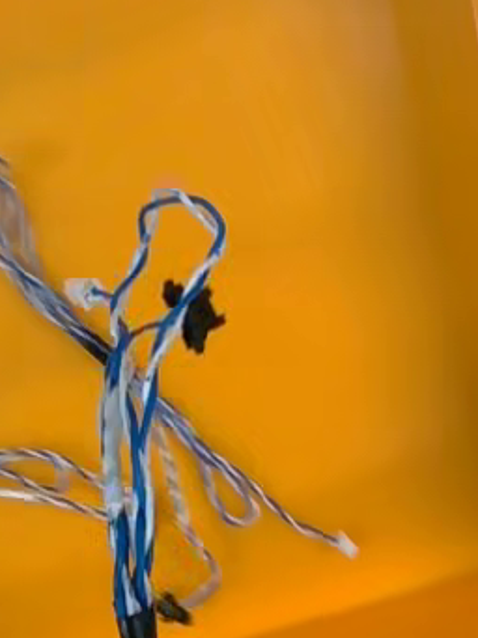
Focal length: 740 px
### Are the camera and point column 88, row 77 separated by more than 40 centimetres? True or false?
false

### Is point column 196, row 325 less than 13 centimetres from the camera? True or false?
false

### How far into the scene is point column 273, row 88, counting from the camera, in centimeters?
22.9

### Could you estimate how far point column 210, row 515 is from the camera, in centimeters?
24.7

